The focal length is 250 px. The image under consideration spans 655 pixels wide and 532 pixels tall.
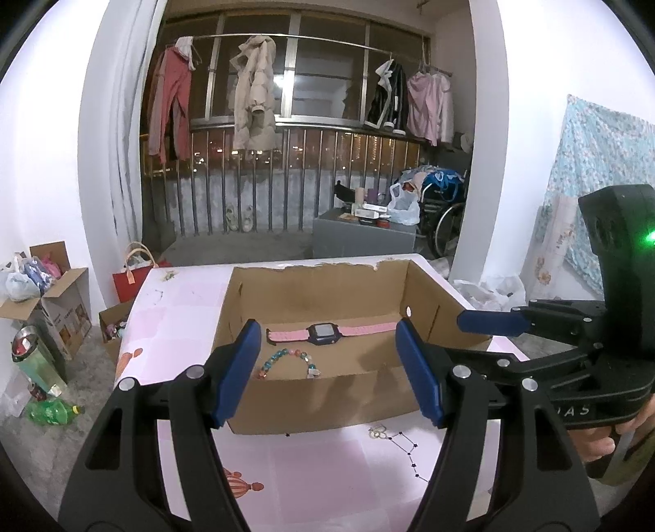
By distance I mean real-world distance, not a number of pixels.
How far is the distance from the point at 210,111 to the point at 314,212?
145.7 cm

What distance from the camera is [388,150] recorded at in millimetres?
2272

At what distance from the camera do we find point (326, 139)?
2143mm

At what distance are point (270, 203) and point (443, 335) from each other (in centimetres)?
219.8

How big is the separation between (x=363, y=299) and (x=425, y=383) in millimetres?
361

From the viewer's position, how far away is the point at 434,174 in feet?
5.236

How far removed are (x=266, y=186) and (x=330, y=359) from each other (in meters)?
2.138

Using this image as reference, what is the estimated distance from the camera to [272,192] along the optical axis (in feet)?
7.424

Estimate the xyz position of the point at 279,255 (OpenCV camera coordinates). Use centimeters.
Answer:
(-37.8, -4.5, 191.4)

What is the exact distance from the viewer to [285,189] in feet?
7.484

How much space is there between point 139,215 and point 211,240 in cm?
102.8

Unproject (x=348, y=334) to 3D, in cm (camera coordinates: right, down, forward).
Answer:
(3.3, 12.0, 39.9)

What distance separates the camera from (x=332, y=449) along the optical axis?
0.222 meters

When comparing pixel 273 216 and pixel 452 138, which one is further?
pixel 273 216

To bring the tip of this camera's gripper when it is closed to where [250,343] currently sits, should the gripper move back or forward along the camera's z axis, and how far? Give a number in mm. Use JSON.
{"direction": "back", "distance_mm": 28}

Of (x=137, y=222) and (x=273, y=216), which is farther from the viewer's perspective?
(x=273, y=216)

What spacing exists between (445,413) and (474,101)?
2.341m

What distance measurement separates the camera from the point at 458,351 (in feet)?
0.394

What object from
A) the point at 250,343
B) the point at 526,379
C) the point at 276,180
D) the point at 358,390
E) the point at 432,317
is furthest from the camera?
the point at 276,180

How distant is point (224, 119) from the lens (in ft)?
6.060

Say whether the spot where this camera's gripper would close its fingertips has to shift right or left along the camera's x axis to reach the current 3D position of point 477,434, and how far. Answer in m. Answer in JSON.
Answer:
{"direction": "right", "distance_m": 0.039}

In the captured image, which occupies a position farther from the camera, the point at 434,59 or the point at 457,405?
the point at 434,59

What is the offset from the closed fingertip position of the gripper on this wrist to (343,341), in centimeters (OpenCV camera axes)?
(2.4, 9.5, 26.0)

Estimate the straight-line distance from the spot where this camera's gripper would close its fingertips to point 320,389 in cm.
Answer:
10.2

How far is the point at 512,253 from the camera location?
1.273 metres

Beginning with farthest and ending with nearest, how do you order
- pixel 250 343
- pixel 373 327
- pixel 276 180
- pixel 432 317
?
1. pixel 276 180
2. pixel 373 327
3. pixel 432 317
4. pixel 250 343

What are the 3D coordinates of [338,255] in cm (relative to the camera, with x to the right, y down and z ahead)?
(5.2, -3.3, 138.7)
